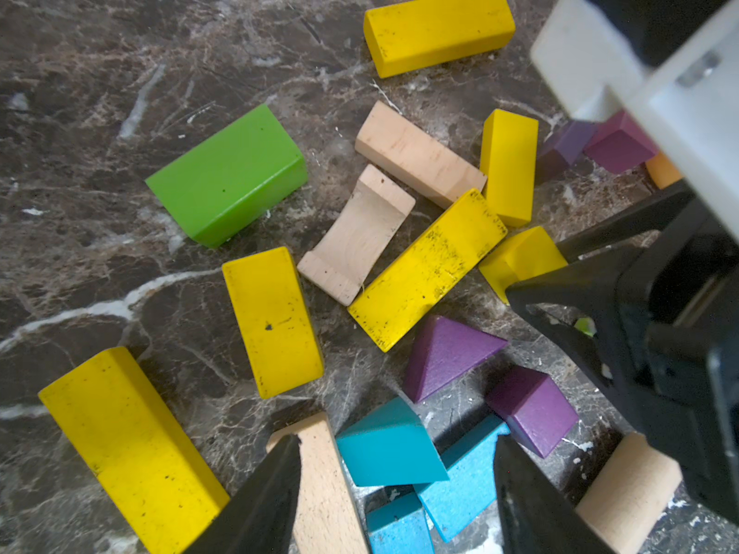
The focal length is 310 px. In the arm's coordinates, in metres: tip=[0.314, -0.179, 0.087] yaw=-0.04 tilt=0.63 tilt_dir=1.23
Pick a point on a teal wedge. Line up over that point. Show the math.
Teal wedge: pixel (389, 452)
Spot straight below the gripper: (366, 392)
Gap right in the picture ≈ 0.008 m
Gap up in the picture ≈ -0.021 m
Picture right, in the arm's axes = (cos(yaw), sin(yaw)) = (cos(-0.04), sin(-0.04)) = (0.999, -0.040)
Picture up, in the arm's axes = (-sin(yaw), cos(yaw)) = (0.040, 0.999)
Move = gap right · picture right + gap up · picture up = 0.008 · (0.999, -0.040) + (-0.021) · (0.040, 0.999) = (0.007, -0.021) m
Target = tip + move = (0.314, -0.179) + (0.007, -0.021) = (0.321, -0.200) m
Distance to move = √(0.007² + (-0.021)²) = 0.022 m
Lined up before the move (within 0.02 m)? 0.022 ≥ 0.02, so no
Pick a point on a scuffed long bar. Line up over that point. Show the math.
Scuffed long bar: pixel (427, 269)
Spot straight below the gripper: (366, 392)
Gap right in the picture ≈ 0.029 m
Gap up in the picture ≈ 0.061 m
Picture right, in the arm's axes = (cos(yaw), sin(yaw)) = (cos(-0.04), sin(-0.04)) = (0.999, -0.040)
Picture up, in the arm's axes = (-sin(yaw), cos(yaw)) = (0.040, 0.999)
Move = gap right · picture right + gap up · picture up = 0.029 · (0.999, -0.040) + 0.061 · (0.040, 0.999) = (0.031, 0.060) m
Target = tip + move = (0.314, -0.179) + (0.031, 0.060) = (0.345, -0.119) m
Distance to move = √(0.031² + 0.060²) = 0.068 m
Lined up before the move (within 0.02 m)? 0.068 ≥ 0.02, so no
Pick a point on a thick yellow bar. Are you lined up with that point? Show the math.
Thick yellow bar: pixel (133, 445)
Spot straight below the gripper: (366, 392)
Gap right in the picture ≈ -0.103 m
Gap up in the picture ≈ -0.013 m
Picture right, in the arm's axes = (cos(yaw), sin(yaw)) = (cos(-0.04), sin(-0.04)) = (0.999, -0.040)
Picture up, in the arm's axes = (-sin(yaw), cos(yaw)) = (0.040, 0.999)
Move = gap right · picture right + gap up · picture up = -0.103 · (0.999, -0.040) + (-0.013) · (0.040, 0.999) = (-0.103, -0.009) m
Target = tip + move = (0.314, -0.179) + (-0.103, -0.009) = (0.211, -0.188) m
Distance to move = √((-0.103)² + (-0.009)²) = 0.103 m
Lined up (within 0.02 m)? 0.103 ≥ 0.02, so no
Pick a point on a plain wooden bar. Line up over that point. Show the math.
Plain wooden bar: pixel (326, 484)
Spot straight below the gripper: (366, 392)
Gap right in the picture ≈ -0.021 m
Gap up in the picture ≈ -0.036 m
Picture right, in the arm's axes = (cos(yaw), sin(yaw)) = (cos(-0.04), sin(-0.04)) = (0.999, -0.040)
Picture up, in the arm's axes = (-sin(yaw), cos(yaw)) = (0.040, 0.999)
Move = gap right · picture right + gap up · picture up = -0.021 · (0.999, -0.040) + (-0.036) · (0.040, 0.999) = (-0.022, -0.035) m
Target = tip + move = (0.314, -0.179) + (-0.022, -0.035) = (0.292, -0.214) m
Distance to move = √((-0.022)² + (-0.035)²) = 0.041 m
Lined up before the move (within 0.02 m)? 0.041 ≥ 0.02, so no
